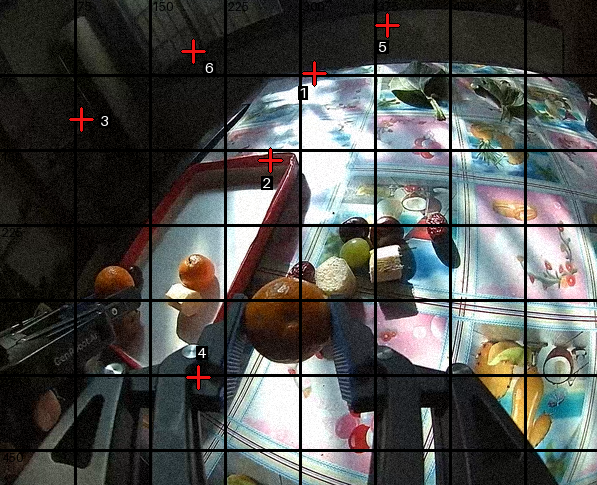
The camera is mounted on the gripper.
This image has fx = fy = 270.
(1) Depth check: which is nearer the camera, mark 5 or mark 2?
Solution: Mark 2.
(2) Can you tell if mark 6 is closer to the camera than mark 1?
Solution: No.
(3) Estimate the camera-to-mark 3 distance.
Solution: Approximately 1.162 m.
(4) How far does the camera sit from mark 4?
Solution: Approximately 0.068 m.
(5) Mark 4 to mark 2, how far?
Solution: Approximately 0.297 m.
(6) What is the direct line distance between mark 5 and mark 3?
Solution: Approximately 1.853 m.
